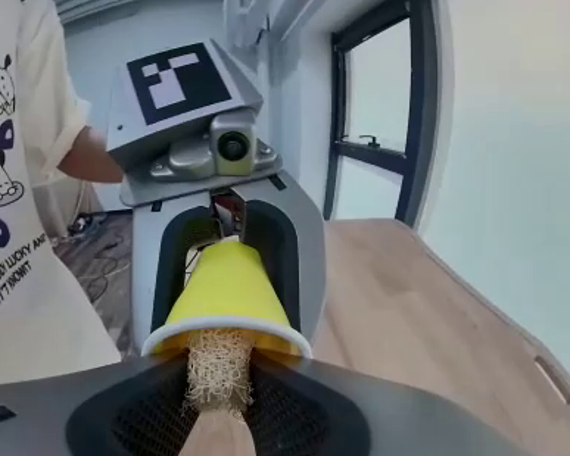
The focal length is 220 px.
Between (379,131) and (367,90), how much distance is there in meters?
0.301

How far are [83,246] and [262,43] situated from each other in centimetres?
276.2

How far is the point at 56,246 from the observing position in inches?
63.68

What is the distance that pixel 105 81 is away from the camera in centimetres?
167.5

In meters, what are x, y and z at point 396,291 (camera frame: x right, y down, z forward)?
(0.245, 0.134, 0.468)

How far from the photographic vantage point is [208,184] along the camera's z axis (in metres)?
0.127

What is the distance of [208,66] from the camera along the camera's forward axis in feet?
0.373

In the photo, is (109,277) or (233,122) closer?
(233,122)

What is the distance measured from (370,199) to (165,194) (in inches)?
58.37

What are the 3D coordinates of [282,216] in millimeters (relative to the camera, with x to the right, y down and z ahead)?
(-2, -7, 133)

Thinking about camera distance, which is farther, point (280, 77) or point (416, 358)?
point (280, 77)

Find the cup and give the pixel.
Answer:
(223, 291)

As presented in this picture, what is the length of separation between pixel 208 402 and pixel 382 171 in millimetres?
1425

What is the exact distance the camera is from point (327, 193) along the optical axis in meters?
1.937

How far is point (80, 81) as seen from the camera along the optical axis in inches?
61.46

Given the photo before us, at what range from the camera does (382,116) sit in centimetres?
125.8

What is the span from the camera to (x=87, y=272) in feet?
4.449
